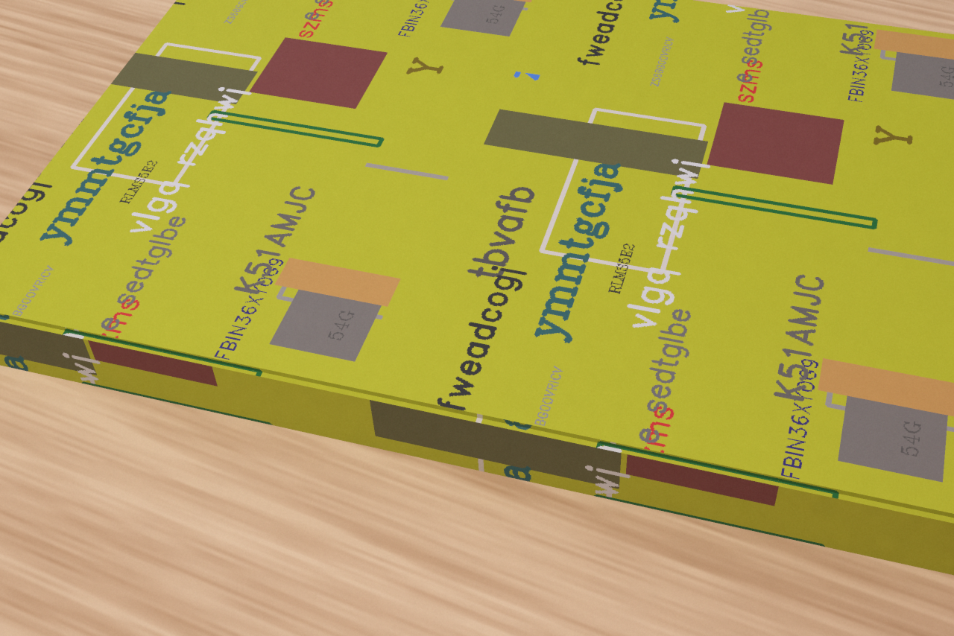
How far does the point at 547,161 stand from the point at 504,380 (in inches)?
2.19

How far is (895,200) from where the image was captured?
24.3cm

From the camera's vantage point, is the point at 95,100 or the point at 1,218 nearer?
the point at 1,218

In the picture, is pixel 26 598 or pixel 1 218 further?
pixel 1 218

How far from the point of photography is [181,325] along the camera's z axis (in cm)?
22.9

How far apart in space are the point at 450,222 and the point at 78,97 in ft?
0.348

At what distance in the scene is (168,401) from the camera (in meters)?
0.236

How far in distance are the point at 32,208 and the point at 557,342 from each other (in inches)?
4.16

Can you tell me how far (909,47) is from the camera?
275mm

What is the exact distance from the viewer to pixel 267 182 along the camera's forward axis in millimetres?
254

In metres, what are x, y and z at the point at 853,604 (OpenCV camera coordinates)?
(0.058, 0.044, 0.203)

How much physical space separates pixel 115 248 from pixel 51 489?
0.153 feet

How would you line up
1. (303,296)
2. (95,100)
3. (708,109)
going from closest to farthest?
(303,296)
(708,109)
(95,100)

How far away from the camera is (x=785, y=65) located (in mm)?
272

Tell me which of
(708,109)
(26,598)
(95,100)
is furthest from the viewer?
(95,100)

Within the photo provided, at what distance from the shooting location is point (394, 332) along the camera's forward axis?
226 mm

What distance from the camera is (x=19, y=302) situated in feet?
0.770

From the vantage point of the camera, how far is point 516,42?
0.923 feet

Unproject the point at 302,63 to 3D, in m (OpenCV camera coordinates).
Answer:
(-0.037, -0.054, 0.280)

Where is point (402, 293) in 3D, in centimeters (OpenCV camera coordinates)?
(-1.3, -0.4, 23.2)

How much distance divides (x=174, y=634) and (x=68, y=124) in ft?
0.440

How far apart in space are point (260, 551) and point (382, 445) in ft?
0.091
